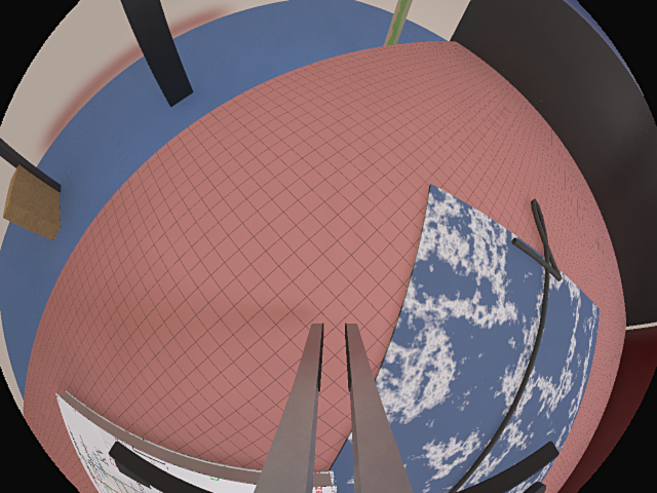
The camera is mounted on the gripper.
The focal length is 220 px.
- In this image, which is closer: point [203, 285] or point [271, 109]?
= point [203, 285]
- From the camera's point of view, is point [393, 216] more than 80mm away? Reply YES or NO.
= YES
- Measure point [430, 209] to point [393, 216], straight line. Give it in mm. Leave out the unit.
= 26
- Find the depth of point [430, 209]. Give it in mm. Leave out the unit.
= 124
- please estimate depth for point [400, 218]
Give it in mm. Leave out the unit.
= 122
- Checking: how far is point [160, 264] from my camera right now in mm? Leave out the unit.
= 100
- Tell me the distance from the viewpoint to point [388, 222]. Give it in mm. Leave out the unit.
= 120
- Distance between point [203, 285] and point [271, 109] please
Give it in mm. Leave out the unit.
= 129
